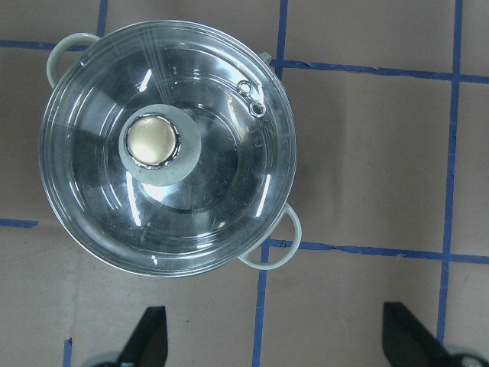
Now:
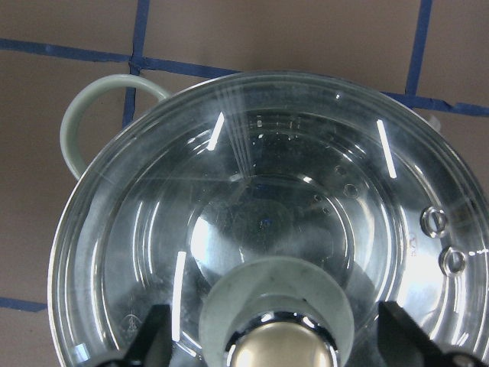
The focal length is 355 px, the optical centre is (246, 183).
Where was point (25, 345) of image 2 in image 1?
[21, 254]
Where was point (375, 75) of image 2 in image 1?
[255, 48]
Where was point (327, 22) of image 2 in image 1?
[221, 17]
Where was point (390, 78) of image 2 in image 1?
[266, 49]
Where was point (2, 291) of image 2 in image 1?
[6, 214]
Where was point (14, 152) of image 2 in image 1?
[17, 114]
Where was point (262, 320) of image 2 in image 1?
[143, 116]
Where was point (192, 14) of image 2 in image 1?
[134, 18]
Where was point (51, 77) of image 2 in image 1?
[42, 63]
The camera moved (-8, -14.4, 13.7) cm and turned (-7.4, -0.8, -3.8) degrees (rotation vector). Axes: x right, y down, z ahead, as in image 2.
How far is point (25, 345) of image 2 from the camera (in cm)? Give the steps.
Same point in image 1: (21, 254)
Lens distortion: small
With the camera's turn undone = (21, 254) rotated by (7.4, 0.8, 3.8) degrees = (28, 192)
Shift in y = 192 - 345 = -153 px
Pixels from centre = 192 - 183 = 9 px
Depth = (focal length * move down - pixels from centre * move ahead) / shift = (355 * (-14.4) - 9 * 13.7) / (-153) = (-5112 - 123.3) / (-153) = -5235.3 / (-153) = 34.2 cm
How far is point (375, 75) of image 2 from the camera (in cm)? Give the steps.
Same point in image 1: (255, 48)
Lens distortion: small
With the camera's turn undone = (255, 48) rotated by (7.4, 0.8, 3.8) degrees = (272, -6)
Shift in x = 272 - 375 = -103 px
Pixels from centre = 272 - 246 = 26 px
Depth = (focal length * move right - pixels from centre * move ahead) / shift = (355 * (-8) - 26 * 13.7) / (-103) = (-2840 - 356.2) / (-103) = -3196.2 / (-103) = 31.0 cm
